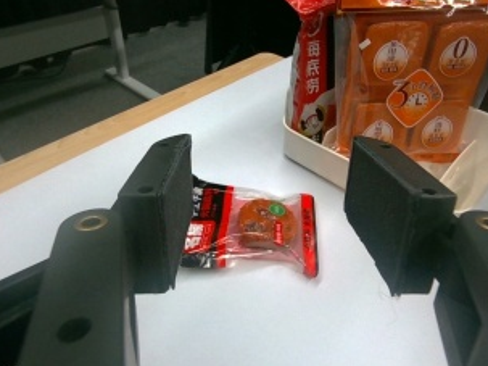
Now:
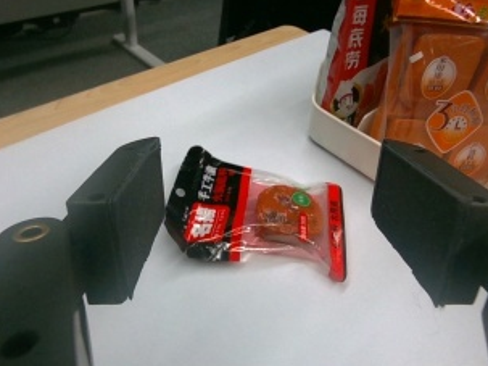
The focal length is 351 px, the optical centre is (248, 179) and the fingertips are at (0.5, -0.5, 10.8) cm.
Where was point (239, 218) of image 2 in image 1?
[223, 230]
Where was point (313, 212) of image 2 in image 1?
[288, 219]
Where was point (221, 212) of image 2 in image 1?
[208, 226]
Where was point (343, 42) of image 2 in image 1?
[302, 72]
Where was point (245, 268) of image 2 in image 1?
[231, 272]
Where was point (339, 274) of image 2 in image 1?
[312, 271]
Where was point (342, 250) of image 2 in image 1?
[314, 251]
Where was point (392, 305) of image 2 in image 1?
[358, 295]
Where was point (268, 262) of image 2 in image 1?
[251, 265]
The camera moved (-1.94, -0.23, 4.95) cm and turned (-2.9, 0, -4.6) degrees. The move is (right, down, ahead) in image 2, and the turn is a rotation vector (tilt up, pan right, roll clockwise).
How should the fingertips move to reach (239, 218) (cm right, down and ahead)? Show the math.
Match in image 1: (223, 230)
Lens distortion: small
Without the rotation = (223, 230) rotated by (2.9, 0, 4.6) degrees = (220, 210)
Shift in x = 220 − 239 = -19 px
Pixels from centre = 220 − 248 = -28 px
Depth = (focal length × move right − pixels from centre × move ahead) ÷ shift = (351 × (-1.94) − (-28) × 4.95) ÷ (-19) = (-680.94 − (-138.6)) ÷ (-19) = -542.34 ÷ (-19) = 28.5 cm
Right of the camera = (x − centre x) × depth ÷ focal length = (239 − 248) × 28.5 ÷ 351 = -0.7 cm
Down from the camera = (y − centre y) × depth ÷ focal length = (218 − 179) × 28.5 ÷ 351 = 3.2 cm
Offset = (right, down, depth) − fingertips = (-0.7, 3.2, 28.5) − (0.5, -0.5, 10.8) = (-1.2, 3.7, 17.7) cm
Between the fingers? no
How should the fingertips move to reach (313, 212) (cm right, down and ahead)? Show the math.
Match in image 1: (288, 219)
Lens distortion: small
Without the rotation = (288, 219) rotated by (2.9, 0, 4.6) degrees = (285, 204)
Shift in x = 285 − 313 = -28 px
Pixels from centre = 285 − 248 = 37 px
Depth = (focal length × move right − pixels from centre × move ahead) ÷ shift = (351 × (-1.94) − 37 × 4.95) ÷ (-28) = (-680.94 − 183.15) ÷ (-28) = -864.09 ÷ (-28) = 30.9 cm
Right of the camera = (x − centre x) × depth ÷ focal length = (313 − 248) × 30.9 ÷ 351 = 5.7 cm
Down from the camera = (y − centre y) × depth ÷ focal length = (212 − 179) × 30.9 ÷ 351 = 2.9 cm
Offset = (right, down, depth) − fingertips = (5.7, 2.9, 30.9) − (0.5, -0.5, 10.8) = (5.2, 3.4, 20.1) cm
Between the fingers? no
